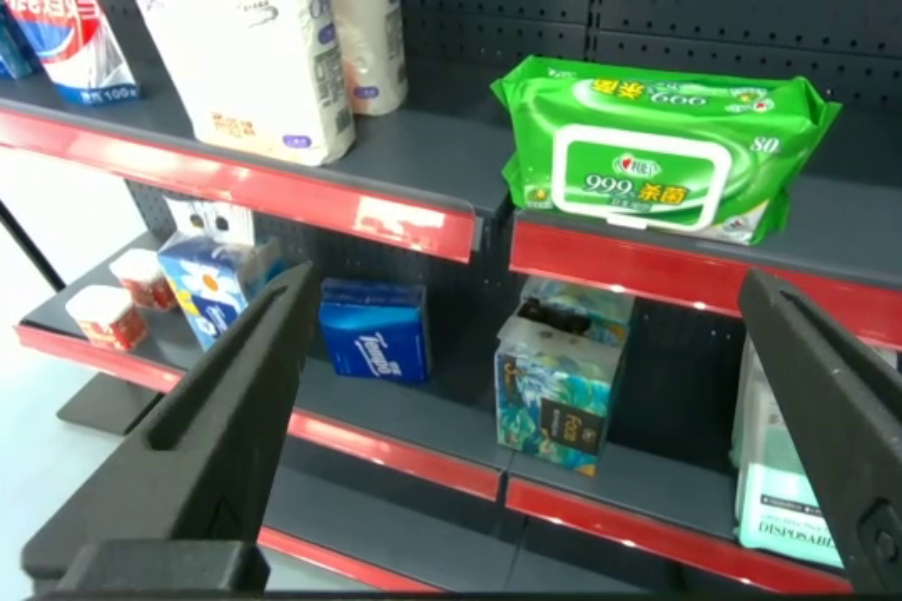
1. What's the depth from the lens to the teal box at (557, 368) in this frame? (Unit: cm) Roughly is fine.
59 cm.
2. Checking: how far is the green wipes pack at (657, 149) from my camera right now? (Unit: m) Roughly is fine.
0.35 m.
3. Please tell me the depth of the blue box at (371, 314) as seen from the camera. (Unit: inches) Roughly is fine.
29 in.
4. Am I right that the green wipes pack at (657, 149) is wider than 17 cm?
No.
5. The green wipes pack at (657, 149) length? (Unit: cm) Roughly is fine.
19 cm.
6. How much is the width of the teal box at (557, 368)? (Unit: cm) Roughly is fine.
13 cm.
